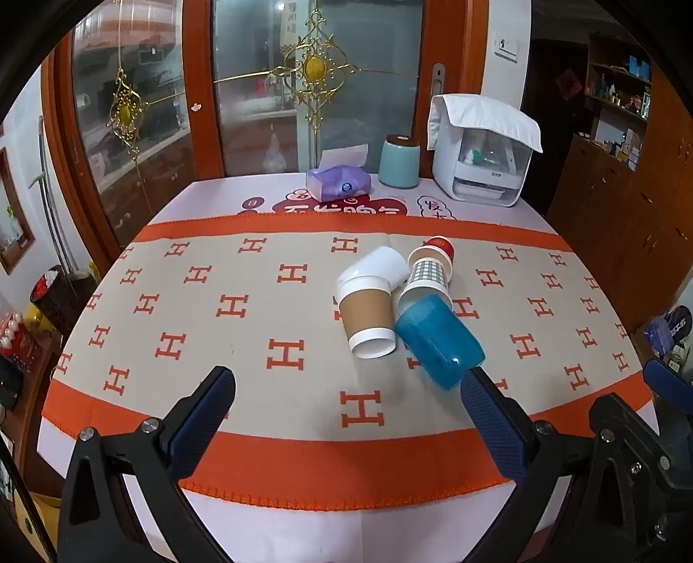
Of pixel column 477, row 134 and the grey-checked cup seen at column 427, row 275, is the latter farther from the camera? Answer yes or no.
no

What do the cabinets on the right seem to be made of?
Brown wood

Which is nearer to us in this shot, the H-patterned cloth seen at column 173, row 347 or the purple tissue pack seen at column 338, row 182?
It's the H-patterned cloth.

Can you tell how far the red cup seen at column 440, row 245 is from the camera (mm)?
I'd estimate 388 mm.

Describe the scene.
A table in a home is covered with a patterned cloth, and several cups lie clustered together on it. A tissue pack, a teal container and a white appliance draped with a cloth sit at the back, in front of glass doors with gold ornaments. Dark gripper fingers reach in from the near edge, and wooden cabinets stand on the right.

